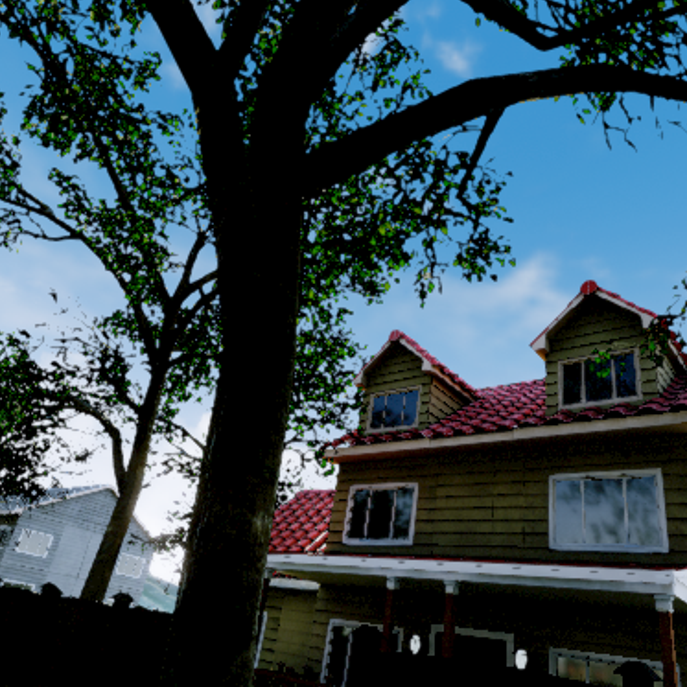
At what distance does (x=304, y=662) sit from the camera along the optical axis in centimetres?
1410

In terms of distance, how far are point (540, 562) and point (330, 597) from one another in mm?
6193

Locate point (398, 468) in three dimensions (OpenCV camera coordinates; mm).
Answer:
(1313, 2959, 13770)

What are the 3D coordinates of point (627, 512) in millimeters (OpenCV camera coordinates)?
(4935, 2959, 10147)

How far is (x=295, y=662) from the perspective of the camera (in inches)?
562

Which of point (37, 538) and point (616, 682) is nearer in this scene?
point (616, 682)

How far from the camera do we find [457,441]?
12.5 meters

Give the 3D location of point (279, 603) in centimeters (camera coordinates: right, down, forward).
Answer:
(-167, 684, 1545)

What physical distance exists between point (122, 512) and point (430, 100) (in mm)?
15467

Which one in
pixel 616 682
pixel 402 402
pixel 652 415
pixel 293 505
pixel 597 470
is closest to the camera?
pixel 616 682

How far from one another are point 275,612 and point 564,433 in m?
9.11

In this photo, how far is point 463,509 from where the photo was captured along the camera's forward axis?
12205 millimetres

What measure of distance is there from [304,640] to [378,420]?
5.63 meters

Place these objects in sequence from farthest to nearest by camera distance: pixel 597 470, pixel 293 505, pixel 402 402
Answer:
pixel 293 505
pixel 402 402
pixel 597 470

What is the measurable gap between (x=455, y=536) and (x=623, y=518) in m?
3.29

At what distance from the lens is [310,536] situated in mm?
16742

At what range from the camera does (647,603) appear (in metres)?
8.47

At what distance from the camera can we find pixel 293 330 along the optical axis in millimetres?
4478

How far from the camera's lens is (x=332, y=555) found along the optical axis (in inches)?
444

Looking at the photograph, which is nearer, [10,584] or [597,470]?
[597,470]

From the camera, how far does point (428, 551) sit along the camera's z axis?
12.3m

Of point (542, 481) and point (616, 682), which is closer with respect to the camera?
point (616, 682)

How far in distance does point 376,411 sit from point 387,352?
161 centimetres
